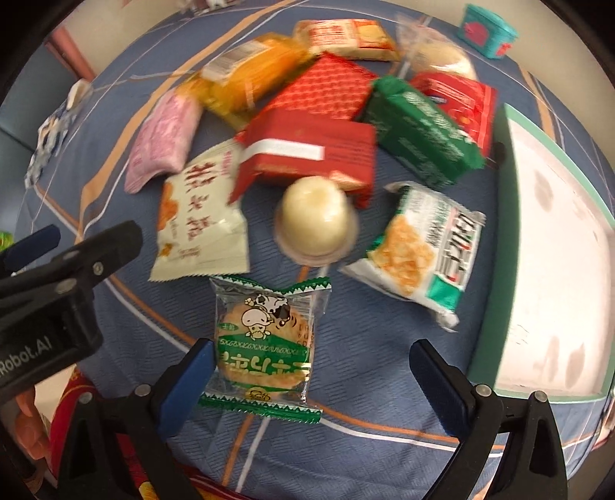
Question: Depth reading at the tray at [504, 239], in mm? Use a full sentence.
Answer: The scene depth at the tray at [504, 239] is 120 mm.

Question: Pick the nearer of the cow-print cracker at [265, 346] and the spot at pixel [251, 225]. Use a full sentence.
Answer: Depth-wise, of the cow-print cracker at [265, 346] and the spot at pixel [251, 225], the nearer is the cow-print cracker at [265, 346].

Question: In this picture, how far from the camera is the spot at pixel [278, 444], in mm? Use a full sentence.
Answer: The z-distance from the camera to the spot at pixel [278, 444] is 105 mm.

